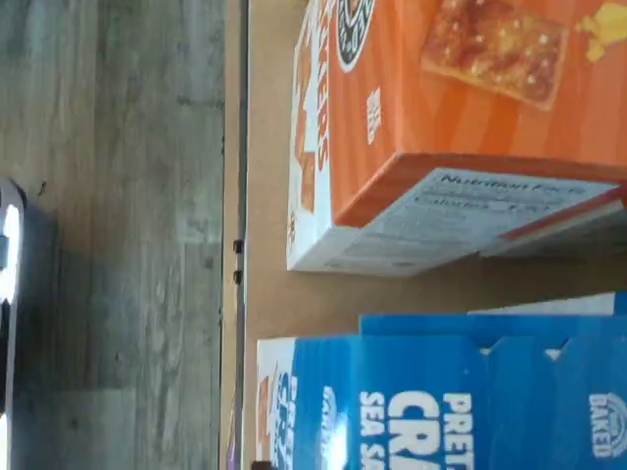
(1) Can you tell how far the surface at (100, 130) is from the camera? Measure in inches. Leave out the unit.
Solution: 41.1
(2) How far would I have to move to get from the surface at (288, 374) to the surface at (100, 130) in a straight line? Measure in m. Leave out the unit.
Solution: 0.954
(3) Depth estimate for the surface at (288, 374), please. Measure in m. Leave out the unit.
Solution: 0.203
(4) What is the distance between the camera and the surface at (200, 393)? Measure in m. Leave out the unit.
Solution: 0.999
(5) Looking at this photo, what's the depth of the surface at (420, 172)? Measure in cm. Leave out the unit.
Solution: 14.8
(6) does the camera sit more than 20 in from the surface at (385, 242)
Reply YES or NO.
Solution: NO.
